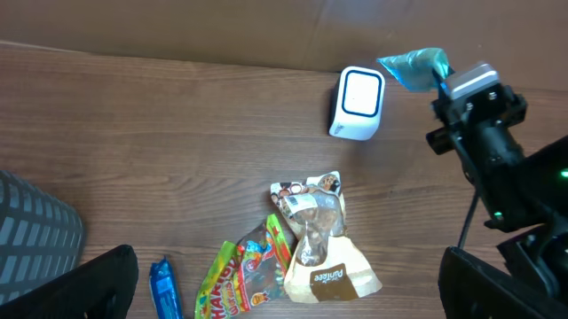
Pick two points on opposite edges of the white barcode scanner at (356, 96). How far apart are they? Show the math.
Actual size ~ 13.7 cm
Opposite edges: (351, 138), (361, 68)
Size in pixels = sqrt((361 - 351)**2 + (138 - 68)**2) = 71 px
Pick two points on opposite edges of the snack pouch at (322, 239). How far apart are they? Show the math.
Actual size ~ 21.0 cm
Opposite edges: (310, 177), (335, 298)
Size in pixels = sqrt((335 - 310)**2 + (298 - 177)**2) = 124 px
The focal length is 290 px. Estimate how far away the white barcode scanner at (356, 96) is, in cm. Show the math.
Depth = focal length * actual size / size in pixels = 290 * 13.7 / 71 = 56.0 cm
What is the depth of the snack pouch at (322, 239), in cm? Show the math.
Depth = focal length * actual size / size in pixels = 290 * 21.0 / 124 = 49.1 cm
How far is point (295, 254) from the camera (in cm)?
47.1
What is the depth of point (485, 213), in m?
0.591
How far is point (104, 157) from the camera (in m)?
0.518
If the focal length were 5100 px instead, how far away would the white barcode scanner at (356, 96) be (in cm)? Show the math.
Depth = focal length * actual size / size in pixels = 5100 * 13.7 / 71 = 984.1 cm
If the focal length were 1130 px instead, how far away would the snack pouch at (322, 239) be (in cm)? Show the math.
Depth = focal length * actual size / size in pixels = 1130 * 21.0 / 124 = 191.4 cm
